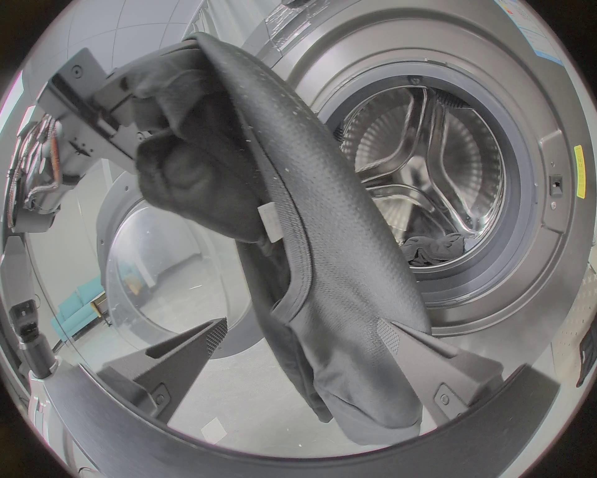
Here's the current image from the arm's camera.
Prompt: Less than 9 centimetres between the lens and the spot at pixel (434, 282)?
Response: No

Prompt: Estimate the camera's range to the spot at pixel (236, 300).
Response: Around 29.1 centimetres

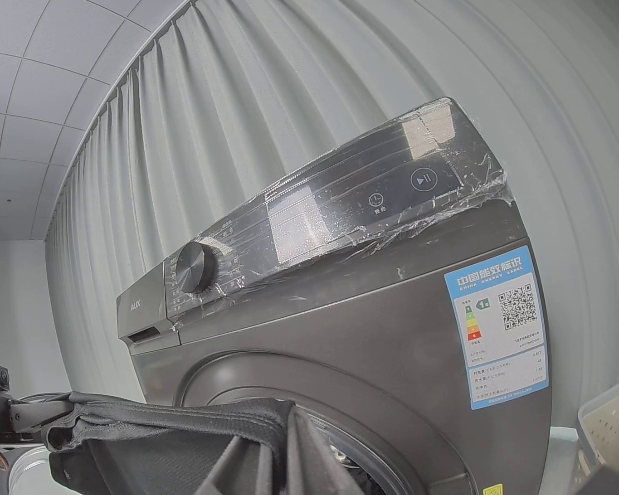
Prompt: Less than 6.8 centimetres between the lens and the spot at pixel (442, 413)?
Response: No

Prompt: Estimate the camera's range to the spot at pixel (480, 229).
Response: Around 15.0 centimetres

